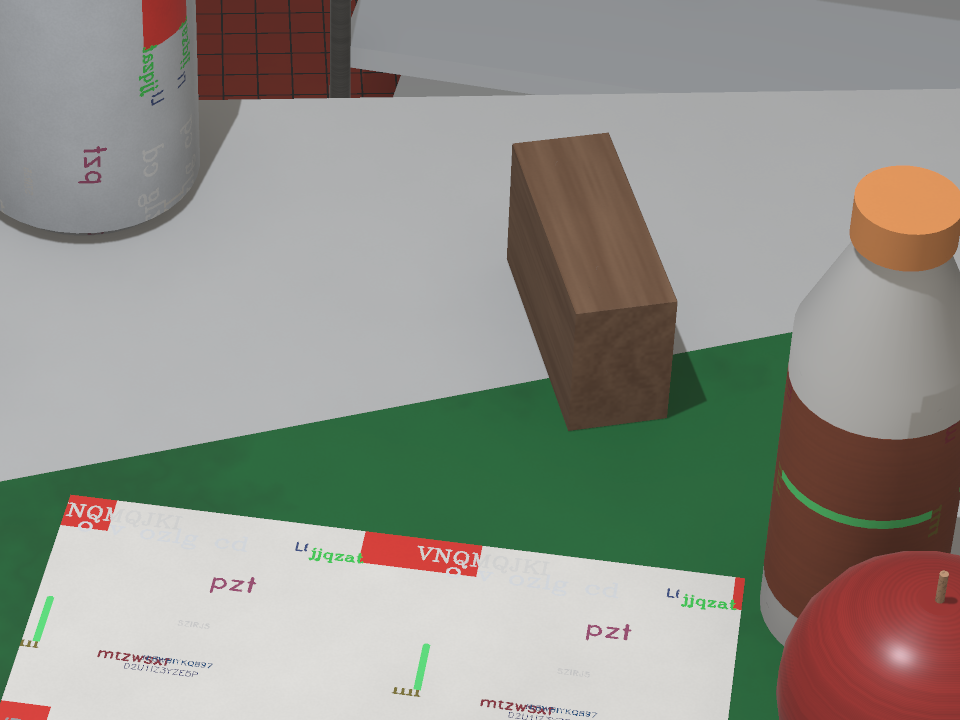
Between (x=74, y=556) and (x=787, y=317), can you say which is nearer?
(x=74, y=556)

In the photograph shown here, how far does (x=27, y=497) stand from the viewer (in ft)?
3.50

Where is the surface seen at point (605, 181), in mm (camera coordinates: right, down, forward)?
(41, -58, 1112)

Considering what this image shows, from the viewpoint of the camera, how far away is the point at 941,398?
3.126ft

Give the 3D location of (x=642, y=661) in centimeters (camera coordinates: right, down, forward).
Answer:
(4.8, 9.0, 102.2)

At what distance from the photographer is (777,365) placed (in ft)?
3.68

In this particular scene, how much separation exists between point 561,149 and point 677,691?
0.664 ft

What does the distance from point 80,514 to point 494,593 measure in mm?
131

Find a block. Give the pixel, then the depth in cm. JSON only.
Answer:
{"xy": [590, 281], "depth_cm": 107.4}

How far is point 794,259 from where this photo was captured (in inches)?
45.86

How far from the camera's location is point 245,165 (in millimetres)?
1193

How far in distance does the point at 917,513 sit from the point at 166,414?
0.25m

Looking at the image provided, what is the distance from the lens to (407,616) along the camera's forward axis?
1.03m

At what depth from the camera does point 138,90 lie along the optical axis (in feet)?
3.68

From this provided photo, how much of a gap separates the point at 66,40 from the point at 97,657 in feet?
0.69

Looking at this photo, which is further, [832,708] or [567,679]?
[567,679]

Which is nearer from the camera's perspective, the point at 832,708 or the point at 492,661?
the point at 832,708

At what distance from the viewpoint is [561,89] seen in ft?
6.93
